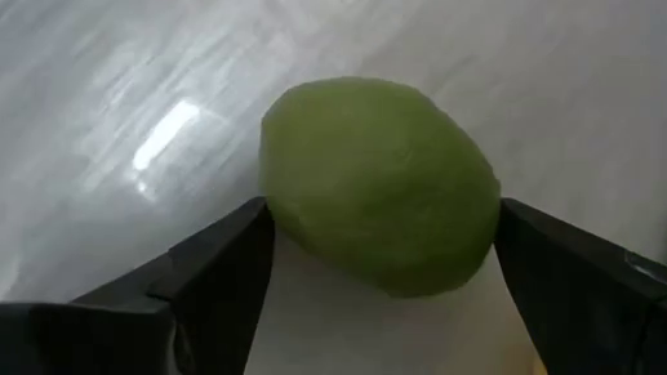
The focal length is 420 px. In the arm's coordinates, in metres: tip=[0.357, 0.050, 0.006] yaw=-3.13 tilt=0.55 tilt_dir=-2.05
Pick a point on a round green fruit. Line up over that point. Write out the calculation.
Round green fruit: pixel (379, 183)
Spot straight below the gripper: (383, 220)
Error right in the picture ≈ -0.011 m
Error up in the picture ≈ 0.008 m
Picture right, in the arm's axes = (cos(yaw), sin(yaw)) = (cos(-3.13), sin(-3.13)) = (-1.000, -0.012)
Picture up, in the arm's axes = (-sin(yaw), cos(yaw)) = (0.012, -1.000)
Move = error right * picture right + error up * picture up = -0.011 * (-1.000, -0.012) + 0.008 * (0.012, -1.000) = (0.011, -0.008) m
New position = tip + move = (0.357, 0.050) + (0.011, -0.008) = (0.368, 0.042) m
Distance to move = sqrt(0.011^2 + (-0.008)^2) = 0.014 m
Lined up already (within 0.02 m)? 0.014 < 0.02, so yes
